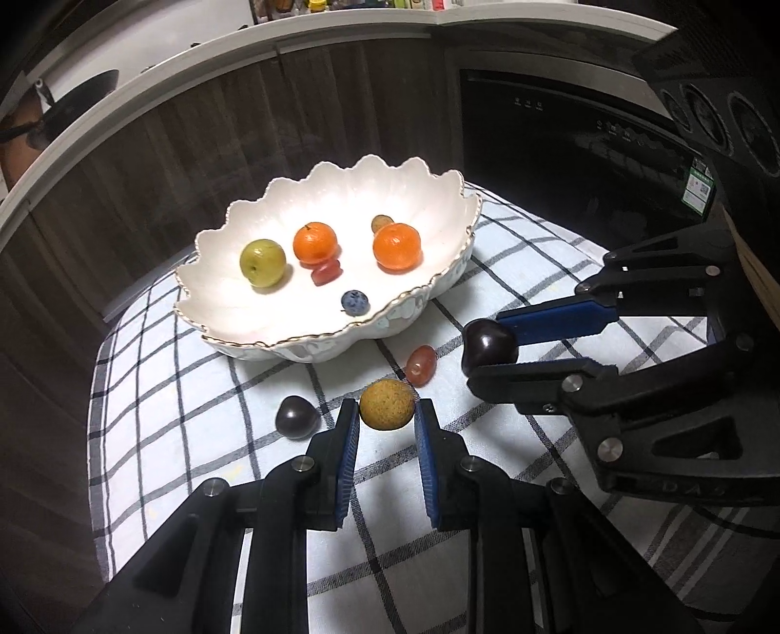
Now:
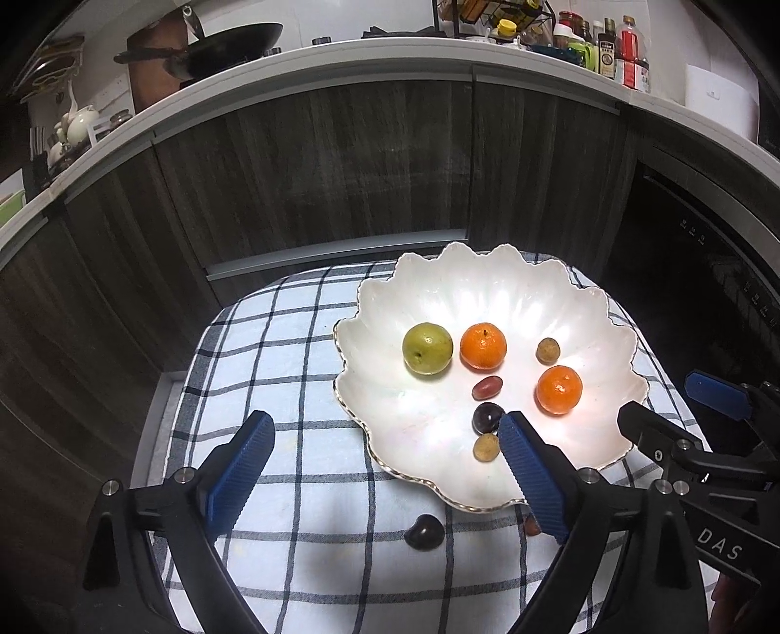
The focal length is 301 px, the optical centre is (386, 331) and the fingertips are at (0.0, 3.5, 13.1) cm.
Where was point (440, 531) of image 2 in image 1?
[312, 411]
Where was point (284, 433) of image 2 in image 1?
[166, 388]
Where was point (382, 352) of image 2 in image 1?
[227, 284]
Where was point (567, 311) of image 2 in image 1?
[394, 190]
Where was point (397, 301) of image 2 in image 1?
[234, 242]
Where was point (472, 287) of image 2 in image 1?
[298, 203]
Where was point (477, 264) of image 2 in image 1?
[300, 187]
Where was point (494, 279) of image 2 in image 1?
[316, 191]
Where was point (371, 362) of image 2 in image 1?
[217, 293]
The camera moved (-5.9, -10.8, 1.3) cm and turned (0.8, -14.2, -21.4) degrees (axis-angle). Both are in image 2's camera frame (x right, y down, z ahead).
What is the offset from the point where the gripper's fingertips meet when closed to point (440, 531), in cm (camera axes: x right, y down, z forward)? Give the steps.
Match in image 1: (312, 411)
Lens distortion: too large to triangulate
Depth by eye ~ 18.1 cm
Right of the camera ~ 3.9 cm
Down from the camera ~ 14.5 cm
Offset = (right, down, depth) - fingertips = (3.9, 14.5, 18.1) - (0.0, 3.5, 13.1) = (3.9, 11.0, 5.0) cm
Between the fingers? no
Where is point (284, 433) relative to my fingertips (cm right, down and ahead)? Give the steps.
Match in image 1: (166, 388)
Lens distortion: too large to triangulate
Depth by eye ~ 26.0 cm
Right of the camera ~ -9.6 cm
Down from the camera ~ 9.6 cm
Offset = (right, down, depth) - fingertips = (-9.6, 9.6, 26.0) - (0.0, 3.5, 13.1) = (-9.6, 6.1, 12.9) cm
Between the fingers? no
